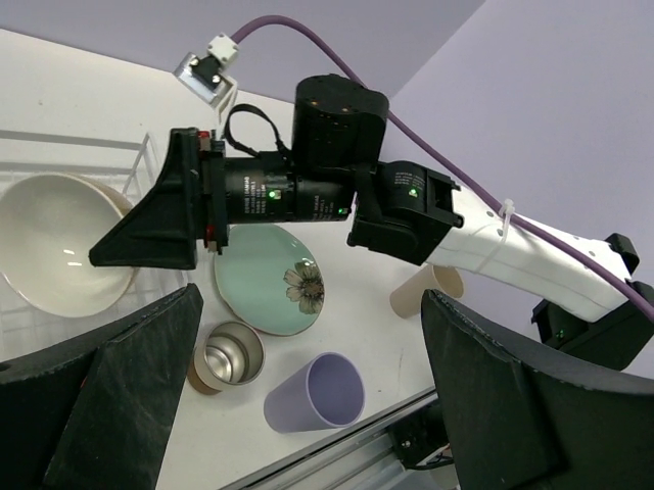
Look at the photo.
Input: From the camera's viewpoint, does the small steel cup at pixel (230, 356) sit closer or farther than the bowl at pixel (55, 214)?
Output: farther
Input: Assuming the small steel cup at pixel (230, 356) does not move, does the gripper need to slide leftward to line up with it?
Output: yes
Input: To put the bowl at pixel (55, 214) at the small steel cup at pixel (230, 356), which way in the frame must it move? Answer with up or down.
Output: down
